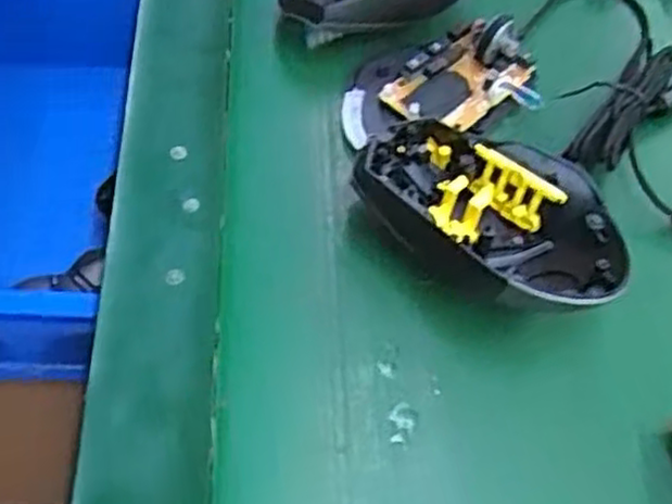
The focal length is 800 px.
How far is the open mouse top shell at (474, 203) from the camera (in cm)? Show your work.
Opposite edges: (352, 171), (631, 265)
Real size ≈ 12.9 cm
Size in pixels = √((631 - 352)² + (265 - 171)²) = 294 px
Depth = focal length · real size / size in pixels = 800 · 12.9 / 294 = 35.1 cm
